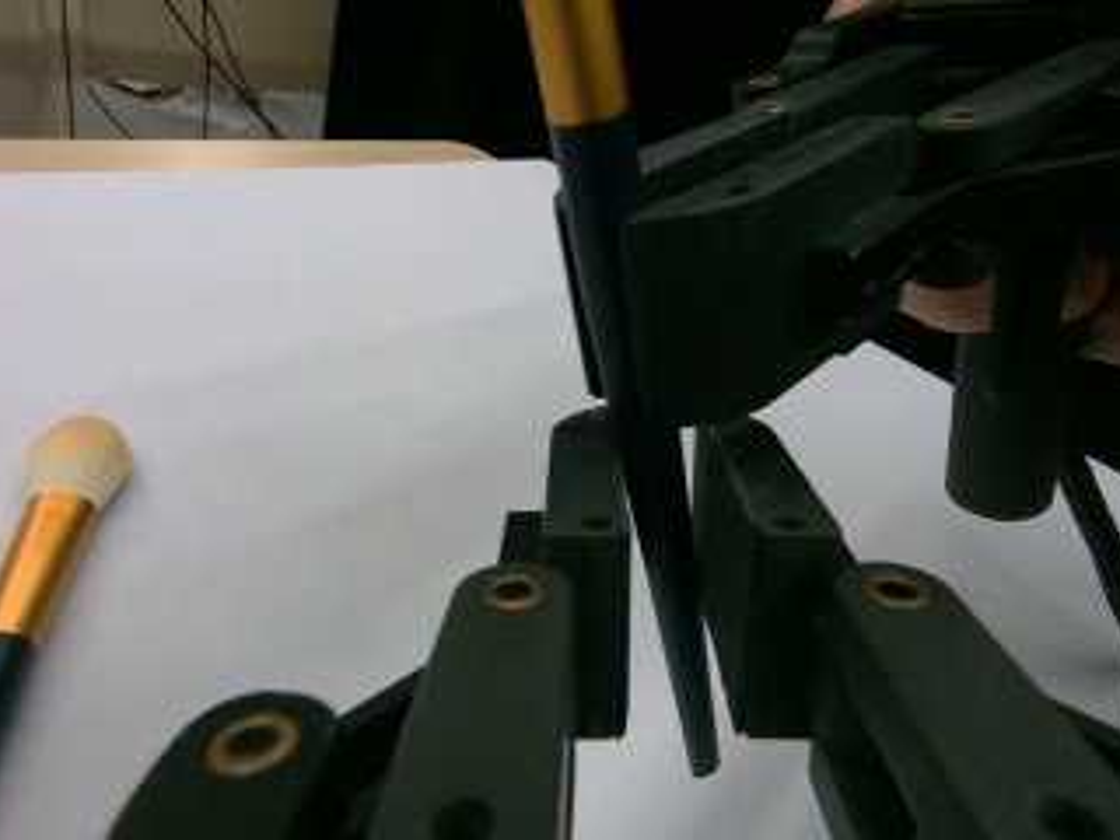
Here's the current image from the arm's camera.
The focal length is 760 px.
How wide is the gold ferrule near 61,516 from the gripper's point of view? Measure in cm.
Something like 1.5 cm.
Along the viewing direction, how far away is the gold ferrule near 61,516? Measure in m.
I'd say 0.196 m.
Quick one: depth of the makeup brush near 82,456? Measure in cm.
About 21.1 cm.
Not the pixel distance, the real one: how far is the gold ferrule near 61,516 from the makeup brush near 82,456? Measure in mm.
Roughly 21 mm in a straight line.
